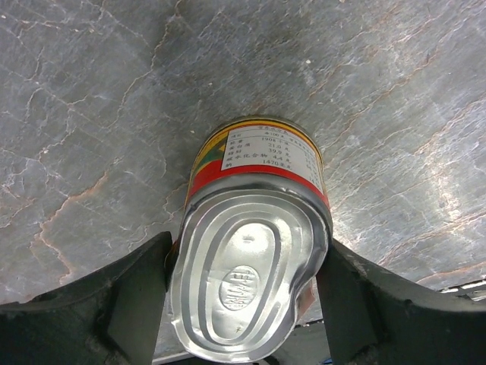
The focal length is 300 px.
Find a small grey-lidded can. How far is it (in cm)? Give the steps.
Position in the image: (254, 241)
Endpoints: (182, 225), (324, 256)
Size in pixels = sqrt((324 - 182)**2 + (256 - 225)**2) = 145 px
Real size ~ 4.7 cm
Depth = focal length * real size / size in pixels = 300 * 4.7 / 145 = 9.7 cm
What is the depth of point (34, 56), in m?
0.115
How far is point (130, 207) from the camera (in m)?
0.167
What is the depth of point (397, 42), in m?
0.106
